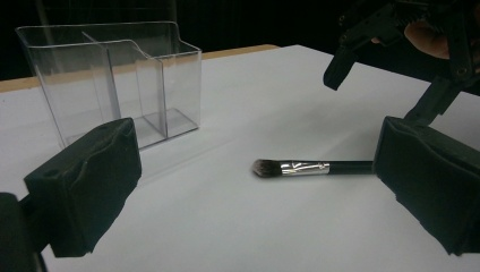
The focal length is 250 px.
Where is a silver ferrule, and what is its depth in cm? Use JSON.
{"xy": [293, 167], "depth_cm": 22.4}
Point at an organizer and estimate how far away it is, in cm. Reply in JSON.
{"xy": [117, 70], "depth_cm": 18.4}
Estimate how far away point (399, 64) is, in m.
0.786
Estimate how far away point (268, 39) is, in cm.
141.9
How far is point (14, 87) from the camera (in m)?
0.352
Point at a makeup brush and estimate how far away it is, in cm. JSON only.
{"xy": [268, 168], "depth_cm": 21.8}
